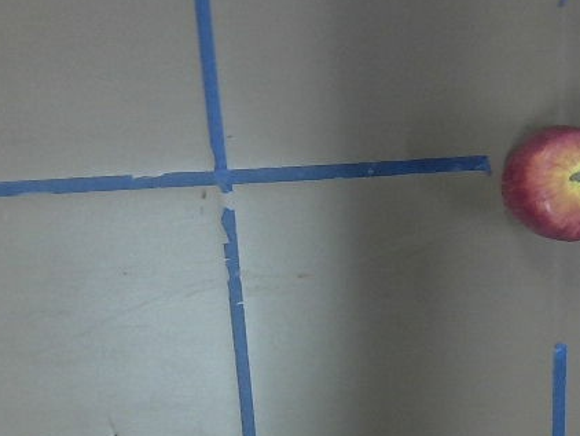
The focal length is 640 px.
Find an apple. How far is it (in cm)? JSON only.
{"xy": [566, 176], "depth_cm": 38.7}
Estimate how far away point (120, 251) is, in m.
0.457
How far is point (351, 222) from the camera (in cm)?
45.4
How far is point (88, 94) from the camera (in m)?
0.431
